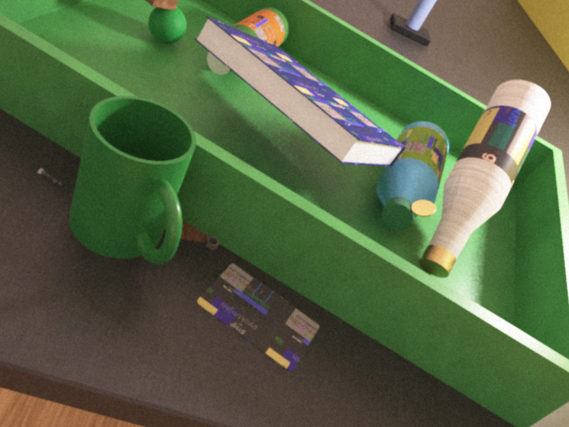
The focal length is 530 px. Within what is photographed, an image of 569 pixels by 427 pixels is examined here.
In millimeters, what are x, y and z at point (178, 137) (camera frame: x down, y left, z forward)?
(-55, 76, 385)

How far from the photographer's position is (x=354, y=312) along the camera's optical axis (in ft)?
1.404

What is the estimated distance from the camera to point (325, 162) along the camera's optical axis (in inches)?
23.10

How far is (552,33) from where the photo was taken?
1.467 m

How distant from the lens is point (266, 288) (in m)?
0.426

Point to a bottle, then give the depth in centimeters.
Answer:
[486, 169], 52.0 centimeters

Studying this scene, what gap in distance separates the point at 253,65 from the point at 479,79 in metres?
0.683

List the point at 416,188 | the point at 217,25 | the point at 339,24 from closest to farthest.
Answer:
the point at 217,25 → the point at 416,188 → the point at 339,24

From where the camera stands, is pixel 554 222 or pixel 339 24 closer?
pixel 554 222

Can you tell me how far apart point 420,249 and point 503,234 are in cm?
15.0

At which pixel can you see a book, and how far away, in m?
(301, 97), 0.448 m

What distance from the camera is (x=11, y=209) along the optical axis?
38.2 cm

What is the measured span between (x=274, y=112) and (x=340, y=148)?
0.663 feet

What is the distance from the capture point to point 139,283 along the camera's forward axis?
0.381m

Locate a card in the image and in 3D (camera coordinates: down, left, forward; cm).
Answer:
[260,316], at (7.8, 1.8, 40.3)

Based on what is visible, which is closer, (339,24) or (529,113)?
(529,113)

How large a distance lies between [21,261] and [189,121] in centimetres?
23.5

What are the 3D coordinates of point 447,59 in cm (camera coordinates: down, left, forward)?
(-29.1, -30.8, 101.4)

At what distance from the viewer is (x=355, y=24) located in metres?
0.946

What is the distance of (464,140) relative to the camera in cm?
72.2
